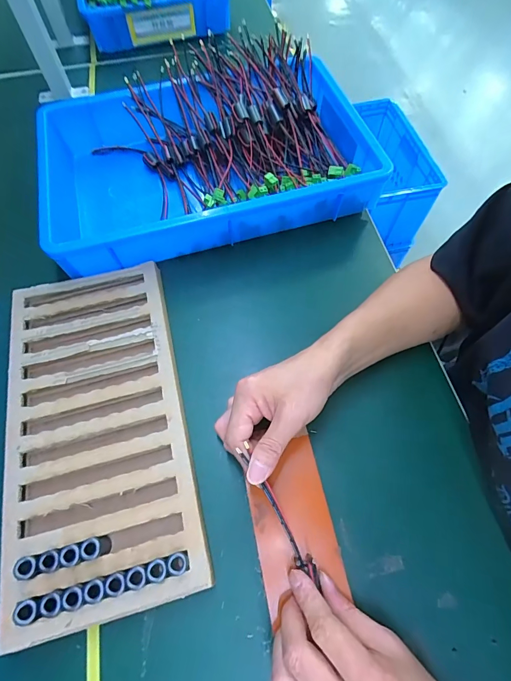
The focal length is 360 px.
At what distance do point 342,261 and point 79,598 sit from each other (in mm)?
459

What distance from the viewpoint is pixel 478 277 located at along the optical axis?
0.352 meters

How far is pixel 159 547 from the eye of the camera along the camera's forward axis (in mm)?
318

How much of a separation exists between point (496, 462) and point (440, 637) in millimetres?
153

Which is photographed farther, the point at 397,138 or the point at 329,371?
the point at 397,138

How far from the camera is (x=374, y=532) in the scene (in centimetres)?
33.8

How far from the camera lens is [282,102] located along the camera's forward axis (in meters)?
0.495

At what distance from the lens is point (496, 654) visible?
296 mm

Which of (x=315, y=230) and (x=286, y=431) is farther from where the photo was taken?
(x=315, y=230)

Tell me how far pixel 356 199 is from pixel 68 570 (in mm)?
510

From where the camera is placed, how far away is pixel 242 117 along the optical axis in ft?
1.636

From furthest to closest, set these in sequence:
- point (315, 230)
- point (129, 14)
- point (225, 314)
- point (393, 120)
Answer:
point (393, 120) → point (129, 14) → point (315, 230) → point (225, 314)

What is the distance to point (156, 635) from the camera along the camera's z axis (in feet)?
1.009

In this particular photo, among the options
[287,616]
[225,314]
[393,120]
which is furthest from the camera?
[393,120]

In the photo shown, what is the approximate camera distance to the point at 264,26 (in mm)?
689

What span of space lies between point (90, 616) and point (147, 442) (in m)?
0.143

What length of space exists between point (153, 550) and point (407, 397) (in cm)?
29.2

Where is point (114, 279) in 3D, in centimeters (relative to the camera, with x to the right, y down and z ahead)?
(-17.5, -7.6, 44.6)

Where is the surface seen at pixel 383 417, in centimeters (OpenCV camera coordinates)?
(13.6, 8.2, 38.3)

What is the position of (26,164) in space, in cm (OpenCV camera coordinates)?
(-38.1, -29.4, 59.8)

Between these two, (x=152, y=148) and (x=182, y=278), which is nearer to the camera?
(x=182, y=278)

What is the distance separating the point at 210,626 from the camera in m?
0.310

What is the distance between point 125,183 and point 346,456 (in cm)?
49.1
